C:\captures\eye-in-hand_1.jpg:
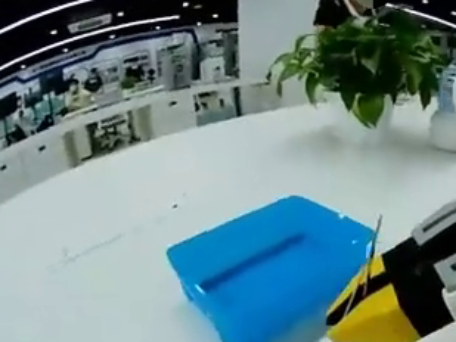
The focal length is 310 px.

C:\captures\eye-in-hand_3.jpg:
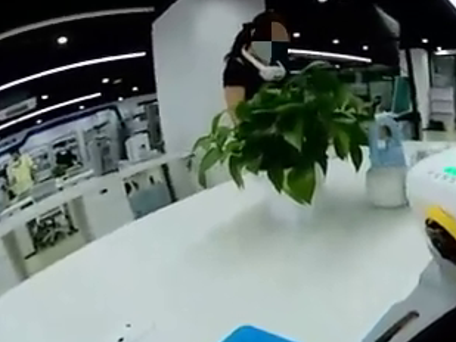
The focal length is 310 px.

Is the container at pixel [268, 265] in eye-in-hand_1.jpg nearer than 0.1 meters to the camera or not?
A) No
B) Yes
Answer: A
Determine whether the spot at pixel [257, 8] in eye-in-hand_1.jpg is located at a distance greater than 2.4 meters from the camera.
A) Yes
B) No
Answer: A
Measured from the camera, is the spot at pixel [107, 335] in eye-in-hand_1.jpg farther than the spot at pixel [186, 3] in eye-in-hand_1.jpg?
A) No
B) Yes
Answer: A
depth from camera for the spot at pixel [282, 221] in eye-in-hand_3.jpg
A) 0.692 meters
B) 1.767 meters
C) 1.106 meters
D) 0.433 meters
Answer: A
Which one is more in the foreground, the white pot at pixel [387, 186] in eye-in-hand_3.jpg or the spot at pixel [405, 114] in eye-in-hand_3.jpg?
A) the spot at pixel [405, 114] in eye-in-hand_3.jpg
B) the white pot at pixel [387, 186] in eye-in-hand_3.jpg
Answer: B
